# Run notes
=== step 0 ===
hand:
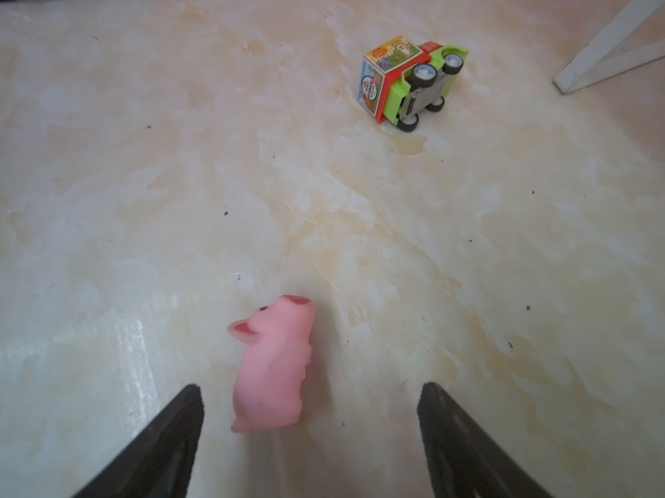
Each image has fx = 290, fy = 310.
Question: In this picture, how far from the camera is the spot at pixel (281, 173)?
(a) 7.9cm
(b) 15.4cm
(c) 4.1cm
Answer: b

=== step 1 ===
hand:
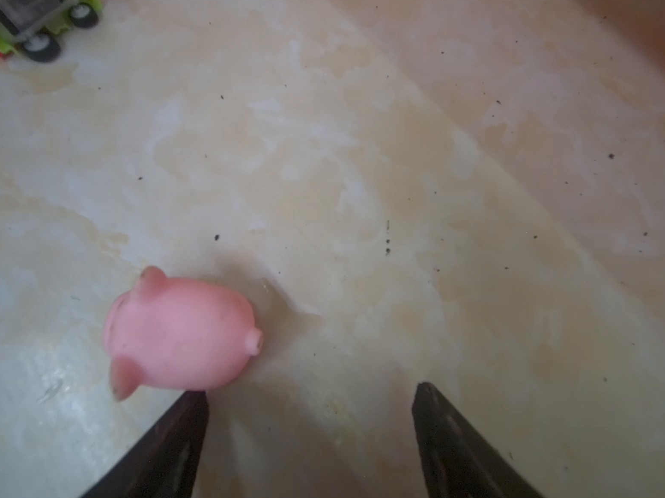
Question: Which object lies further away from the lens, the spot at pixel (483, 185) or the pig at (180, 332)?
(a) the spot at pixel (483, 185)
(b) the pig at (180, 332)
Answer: a

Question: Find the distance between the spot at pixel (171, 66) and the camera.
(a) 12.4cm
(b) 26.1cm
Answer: a

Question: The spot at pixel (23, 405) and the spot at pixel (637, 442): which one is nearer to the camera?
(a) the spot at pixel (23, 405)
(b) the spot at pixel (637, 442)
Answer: a

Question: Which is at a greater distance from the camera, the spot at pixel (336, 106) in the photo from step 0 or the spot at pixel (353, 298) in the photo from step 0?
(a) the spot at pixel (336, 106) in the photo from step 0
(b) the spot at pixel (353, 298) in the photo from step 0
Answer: a

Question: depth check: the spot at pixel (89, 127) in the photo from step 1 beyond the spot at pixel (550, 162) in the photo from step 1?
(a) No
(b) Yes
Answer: a

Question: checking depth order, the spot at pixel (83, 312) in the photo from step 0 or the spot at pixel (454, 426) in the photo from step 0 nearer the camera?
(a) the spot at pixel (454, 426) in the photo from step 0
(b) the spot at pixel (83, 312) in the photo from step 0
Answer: a

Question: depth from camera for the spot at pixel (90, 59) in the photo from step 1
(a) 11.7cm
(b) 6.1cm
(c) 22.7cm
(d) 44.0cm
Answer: a

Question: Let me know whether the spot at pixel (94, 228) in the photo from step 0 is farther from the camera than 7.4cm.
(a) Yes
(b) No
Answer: a

